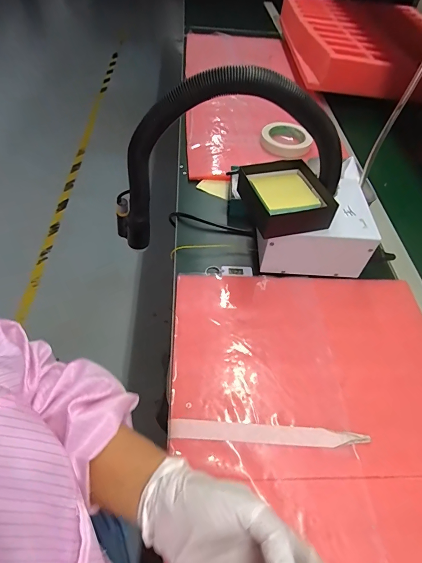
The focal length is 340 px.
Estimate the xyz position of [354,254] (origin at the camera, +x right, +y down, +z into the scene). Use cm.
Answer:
(20.3, -3.8, 48.3)

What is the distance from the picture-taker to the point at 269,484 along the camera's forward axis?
0.343 m

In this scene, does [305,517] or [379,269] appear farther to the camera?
[379,269]

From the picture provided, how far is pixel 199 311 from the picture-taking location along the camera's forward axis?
1.520ft

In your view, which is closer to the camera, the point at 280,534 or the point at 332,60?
the point at 280,534

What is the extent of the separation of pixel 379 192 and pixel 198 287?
655 millimetres

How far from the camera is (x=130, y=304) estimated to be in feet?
5.517

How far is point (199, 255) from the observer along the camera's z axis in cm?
56.4

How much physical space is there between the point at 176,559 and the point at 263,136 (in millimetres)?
748

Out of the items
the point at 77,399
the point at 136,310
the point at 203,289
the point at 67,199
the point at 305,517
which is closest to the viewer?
the point at 77,399

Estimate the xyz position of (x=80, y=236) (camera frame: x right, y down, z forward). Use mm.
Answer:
(-651, -223, 1696)

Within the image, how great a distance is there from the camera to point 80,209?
5.622 feet

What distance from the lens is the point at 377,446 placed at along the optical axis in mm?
371

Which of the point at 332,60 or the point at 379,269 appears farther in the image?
the point at 332,60

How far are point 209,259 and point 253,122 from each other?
0.410 meters

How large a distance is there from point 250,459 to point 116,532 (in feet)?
0.715

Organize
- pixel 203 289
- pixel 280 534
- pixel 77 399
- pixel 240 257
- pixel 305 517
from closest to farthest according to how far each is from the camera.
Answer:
pixel 280 534 → pixel 77 399 → pixel 305 517 → pixel 203 289 → pixel 240 257

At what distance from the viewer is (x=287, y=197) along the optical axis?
0.467 m

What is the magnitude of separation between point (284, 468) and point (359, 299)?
0.262 m

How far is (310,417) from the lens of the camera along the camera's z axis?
38.5 centimetres

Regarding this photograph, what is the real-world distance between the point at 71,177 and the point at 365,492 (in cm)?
213.1

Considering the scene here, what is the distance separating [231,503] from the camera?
0.764ft

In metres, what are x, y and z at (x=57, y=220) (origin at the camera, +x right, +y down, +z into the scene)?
(-0.764, -0.305, 1.703)
